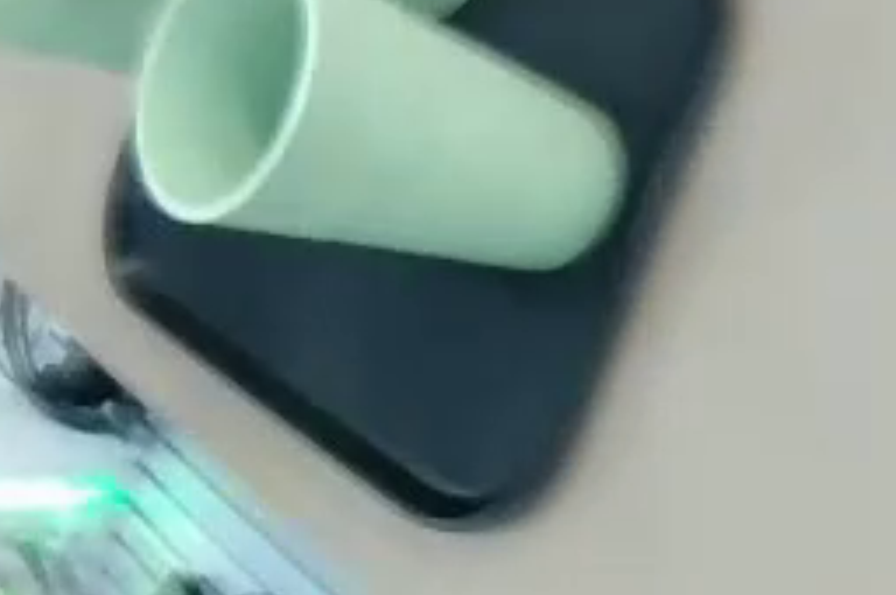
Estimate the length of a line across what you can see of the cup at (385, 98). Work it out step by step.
Real span ≈ 7.4 cm
Edges: (366, 244), (398, 8)
Apparent span = √((398 − 366)² + (244 − 8)²) = 238 px
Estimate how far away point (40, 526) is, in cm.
89.0
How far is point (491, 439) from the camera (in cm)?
49.1
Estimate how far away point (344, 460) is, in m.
0.525
